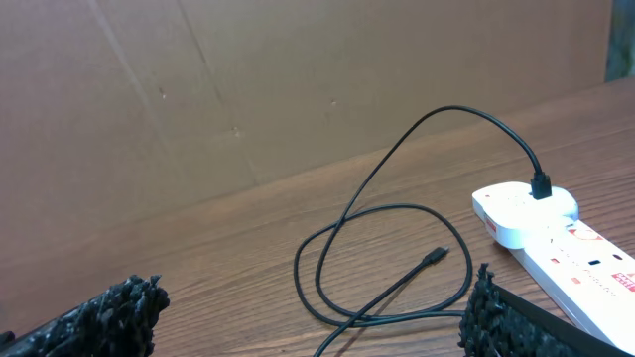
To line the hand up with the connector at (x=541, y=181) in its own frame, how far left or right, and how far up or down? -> 19.4 cm to the right, 4.7 cm down
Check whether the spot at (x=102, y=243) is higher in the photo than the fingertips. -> yes
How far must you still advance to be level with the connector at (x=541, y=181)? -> 17.9 cm
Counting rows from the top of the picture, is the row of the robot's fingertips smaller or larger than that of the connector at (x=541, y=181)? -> larger
